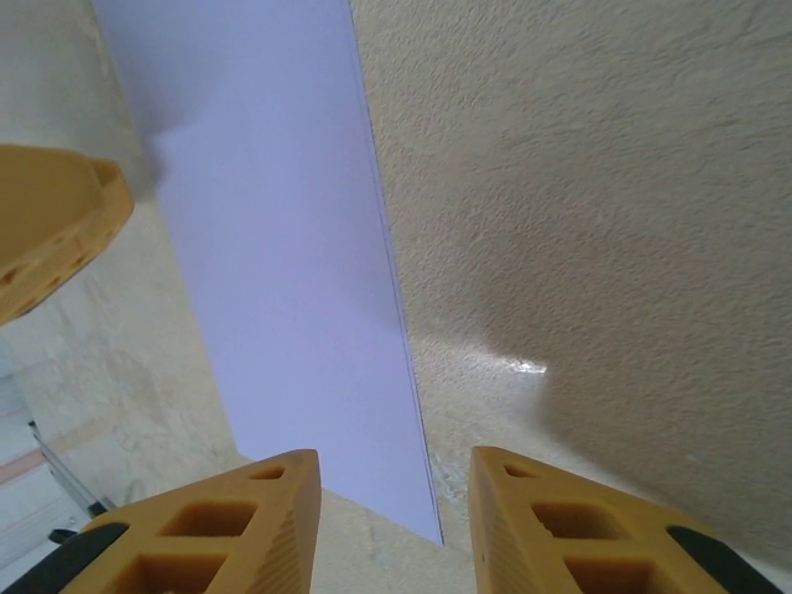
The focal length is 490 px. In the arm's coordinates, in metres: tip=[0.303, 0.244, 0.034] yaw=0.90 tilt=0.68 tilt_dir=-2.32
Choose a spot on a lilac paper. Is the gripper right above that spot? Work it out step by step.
Lilac paper: at (243, 89)
Where the gripper would land: (463, 410)
Gap right in the picture ≈ -0.067 m
Gap up in the picture ≈ 0.067 m
Picture right, in the arm's axes = (cos(yaw), sin(yaw)) = (cos(0.90), sin(0.90)) = (0.622, 0.783)
Picture up, in the arm's axes = (-sin(yaw), cos(yaw)) = (-0.783, 0.622)
Move = gap right × picture right + gap up × picture up = -0.067 × (0.622, 0.783) + 0.067 × (-0.783, 0.622) = (-0.094, -0.011) m
New position = tip + move = (0.303, 0.244) + (-0.094, -0.011) = (0.209, 0.233) m
Distance to move = √((-0.094)² + (-0.011)²) = 0.095 m
Lined up (within 0.02 m)? 0.095 ≥ 0.02, so no
